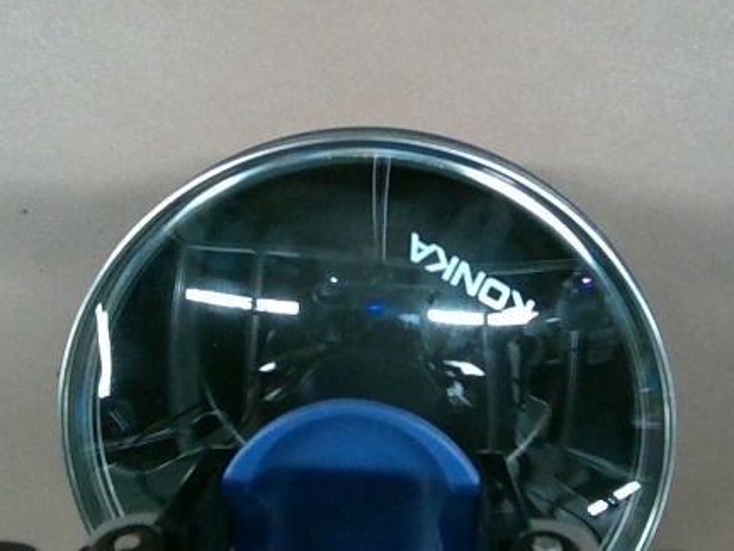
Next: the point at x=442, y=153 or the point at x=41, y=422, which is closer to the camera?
point at x=442, y=153
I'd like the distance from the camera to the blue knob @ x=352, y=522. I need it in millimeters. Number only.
149
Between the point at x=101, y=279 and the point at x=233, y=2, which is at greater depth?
point at x=233, y=2
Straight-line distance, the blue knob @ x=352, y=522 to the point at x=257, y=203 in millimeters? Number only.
84
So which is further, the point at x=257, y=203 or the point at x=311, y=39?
point at x=311, y=39
